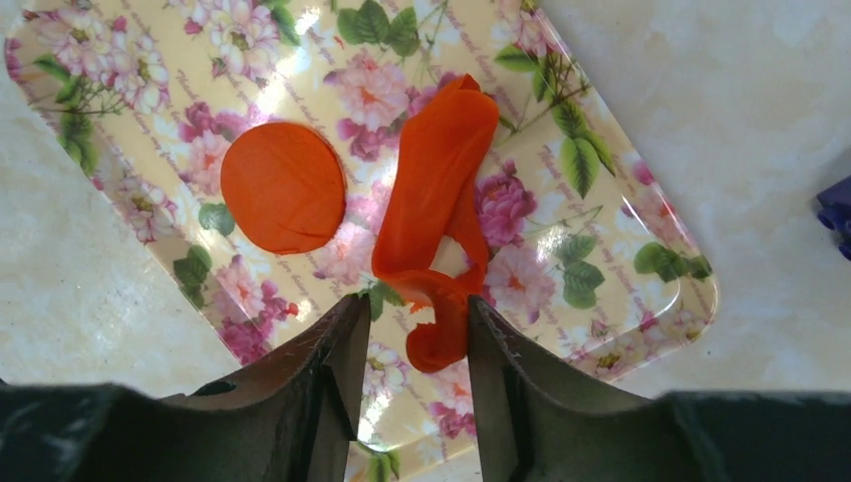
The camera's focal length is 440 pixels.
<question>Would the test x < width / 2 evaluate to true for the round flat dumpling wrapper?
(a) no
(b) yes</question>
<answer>(b) yes</answer>
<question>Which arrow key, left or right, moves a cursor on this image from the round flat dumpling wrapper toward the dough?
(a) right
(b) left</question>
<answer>(a) right</answer>
